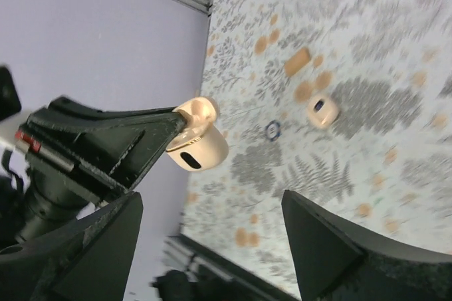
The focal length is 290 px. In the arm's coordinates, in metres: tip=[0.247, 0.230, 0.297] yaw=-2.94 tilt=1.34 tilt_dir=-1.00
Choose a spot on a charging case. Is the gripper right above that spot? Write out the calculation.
Charging case: at (197, 149)
Going straight down, the gripper lands at: (448, 217)
Error right in the picture ≈ -0.043 m
Error up in the picture ≈ 0.041 m
Picture right, in the arm's axes = (cos(yaw), sin(yaw)) = (cos(-2.94), sin(-2.94)) = (-0.980, -0.200)
Picture up, in the arm's axes = (-sin(yaw), cos(yaw)) = (0.200, -0.980)
Move = error right × picture right + error up × picture up = -0.043 × (-0.980, -0.200) + 0.041 × (0.200, -0.980) = (0.050, -0.032) m
New position = tip + move = (0.247, 0.230) + (0.050, -0.032) = (0.297, 0.198) m
Distance to move = √(0.050² + (-0.032)²) = 0.059 m
Lined up (within 0.02 m)? 0.059 ≥ 0.02, so no
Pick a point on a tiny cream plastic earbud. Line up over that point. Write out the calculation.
Tiny cream plastic earbud: at (323, 111)
Going straight down, the gripper lands at: (448, 217)
Error right in the picture ≈ -0.117 m
Error up in the picture ≈ 0.164 m
Picture right, in the arm's axes = (cos(yaw), sin(yaw)) = (cos(-2.94), sin(-2.94)) = (-0.980, -0.200)
Picture up, in the arm's axes = (-sin(yaw), cos(yaw)) = (0.200, -0.980)
Move = error right × picture right + error up × picture up = -0.117 × (-0.980, -0.200) + 0.164 × (0.200, -0.980) = (0.147, -0.137) m
New position = tip + move = (0.247, 0.230) + (0.147, -0.137) = (0.394, 0.093) m
Distance to move = √(0.147² + (-0.137)²) = 0.201 m
Already lined up (within 0.02 m)? 0.201 ≥ 0.02, so no
